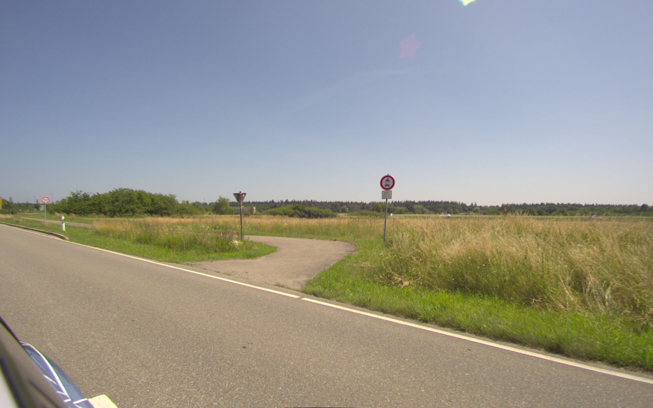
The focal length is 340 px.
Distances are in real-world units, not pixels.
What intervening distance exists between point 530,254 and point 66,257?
13.5m

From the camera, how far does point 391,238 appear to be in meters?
15.3

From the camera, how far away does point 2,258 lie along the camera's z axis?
10.8 metres

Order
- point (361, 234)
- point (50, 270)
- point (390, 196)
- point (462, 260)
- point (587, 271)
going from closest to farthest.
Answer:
point (587, 271) → point (462, 260) → point (50, 270) → point (390, 196) → point (361, 234)

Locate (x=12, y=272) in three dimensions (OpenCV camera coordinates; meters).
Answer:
(-7.57, 1.65, 8.30)

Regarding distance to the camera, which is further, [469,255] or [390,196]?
[390,196]

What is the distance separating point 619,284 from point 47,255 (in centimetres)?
1563

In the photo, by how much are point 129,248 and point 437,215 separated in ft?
42.7

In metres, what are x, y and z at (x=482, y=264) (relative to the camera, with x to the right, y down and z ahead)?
(3.06, 1.14, 6.45)

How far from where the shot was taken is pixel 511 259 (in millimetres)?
6384

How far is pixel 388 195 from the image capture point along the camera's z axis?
1322cm

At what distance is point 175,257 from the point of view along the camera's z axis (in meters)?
11.9

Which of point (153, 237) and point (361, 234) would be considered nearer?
point (153, 237)

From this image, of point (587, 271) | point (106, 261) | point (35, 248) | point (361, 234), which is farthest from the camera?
point (361, 234)

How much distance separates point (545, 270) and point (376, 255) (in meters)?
6.26

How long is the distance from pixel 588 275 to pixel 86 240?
2056 centimetres

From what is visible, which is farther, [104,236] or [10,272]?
[104,236]

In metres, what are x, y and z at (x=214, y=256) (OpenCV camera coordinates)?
(-3.90, 1.88, 12.32)

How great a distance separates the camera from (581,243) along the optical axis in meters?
7.79

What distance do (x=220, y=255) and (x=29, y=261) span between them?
557 centimetres

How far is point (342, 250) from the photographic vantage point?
14.0 metres

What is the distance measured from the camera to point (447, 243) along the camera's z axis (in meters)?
8.24

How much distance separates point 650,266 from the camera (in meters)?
5.94
